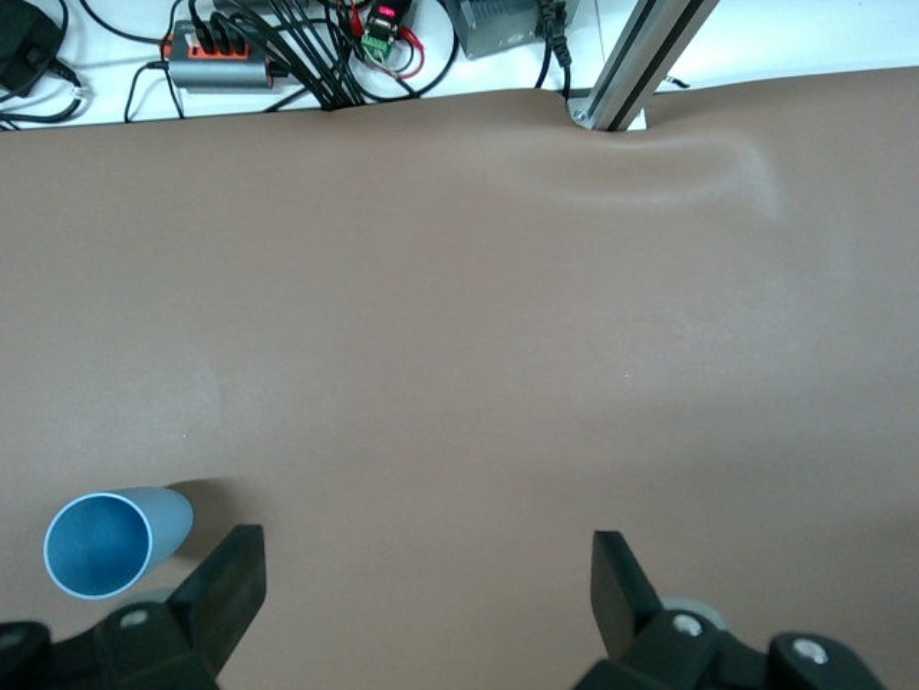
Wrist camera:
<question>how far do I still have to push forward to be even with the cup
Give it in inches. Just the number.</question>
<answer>11.9</answer>
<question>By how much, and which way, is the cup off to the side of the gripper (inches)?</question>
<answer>left: 11.8</answer>
